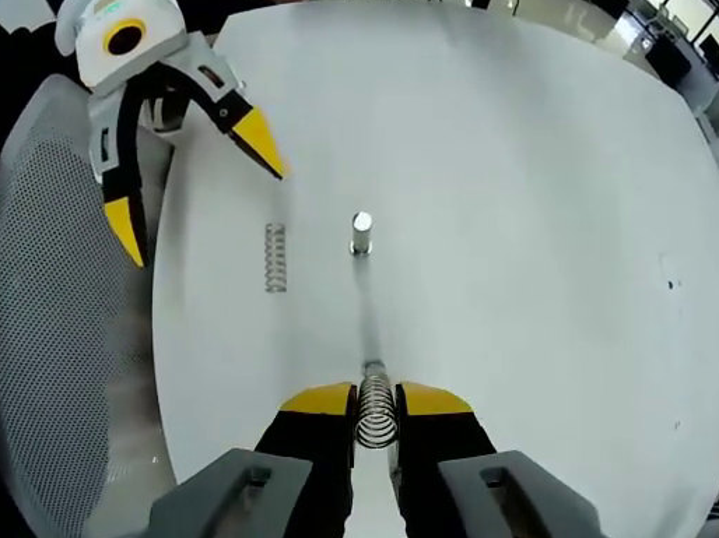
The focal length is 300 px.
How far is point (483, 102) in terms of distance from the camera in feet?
0.878

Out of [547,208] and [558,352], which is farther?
[547,208]

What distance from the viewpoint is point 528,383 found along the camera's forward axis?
0.671 ft

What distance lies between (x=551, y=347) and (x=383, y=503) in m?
0.191

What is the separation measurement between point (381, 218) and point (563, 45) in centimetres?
50.6

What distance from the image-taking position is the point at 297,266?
224 mm

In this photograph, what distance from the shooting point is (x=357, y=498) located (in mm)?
183

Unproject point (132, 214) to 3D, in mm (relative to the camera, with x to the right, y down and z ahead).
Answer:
(-148, -34, 150)

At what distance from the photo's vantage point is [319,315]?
0.708 ft

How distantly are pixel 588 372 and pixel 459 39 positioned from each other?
427 mm

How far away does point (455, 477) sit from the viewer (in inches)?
2.04

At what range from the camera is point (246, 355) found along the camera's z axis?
0.682 ft

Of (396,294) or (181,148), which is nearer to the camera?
(396,294)

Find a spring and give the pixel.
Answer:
[378, 415]

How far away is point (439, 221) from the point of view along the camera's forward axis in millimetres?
234

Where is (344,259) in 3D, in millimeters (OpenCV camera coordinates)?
(-11, -7, 226)

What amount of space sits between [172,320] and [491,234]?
0.279 metres

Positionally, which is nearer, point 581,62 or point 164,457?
point 164,457
